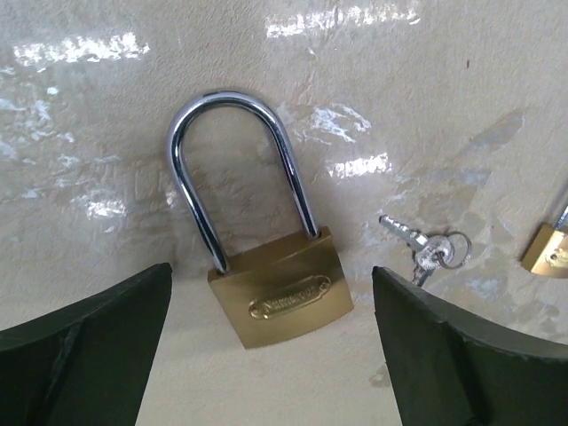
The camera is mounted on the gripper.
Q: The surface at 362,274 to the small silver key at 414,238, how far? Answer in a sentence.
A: They're about 3 centimeters apart.
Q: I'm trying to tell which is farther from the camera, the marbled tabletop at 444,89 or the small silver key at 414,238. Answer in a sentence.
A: The small silver key is deeper.
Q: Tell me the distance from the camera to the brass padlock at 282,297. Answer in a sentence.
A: That's 15 centimeters.
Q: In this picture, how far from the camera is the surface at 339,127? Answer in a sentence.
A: The camera is 14 centimeters from the surface at 339,127.
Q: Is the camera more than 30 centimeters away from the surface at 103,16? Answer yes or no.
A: No.
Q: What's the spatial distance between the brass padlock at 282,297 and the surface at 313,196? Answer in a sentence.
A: My estimate is 5 centimeters.
